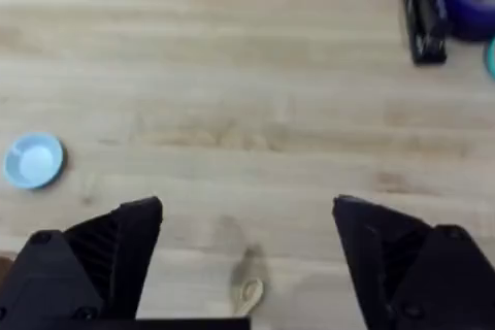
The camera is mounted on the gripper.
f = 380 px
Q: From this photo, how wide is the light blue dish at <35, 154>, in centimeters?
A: 8.1 cm
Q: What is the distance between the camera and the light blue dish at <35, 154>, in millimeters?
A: 504 mm
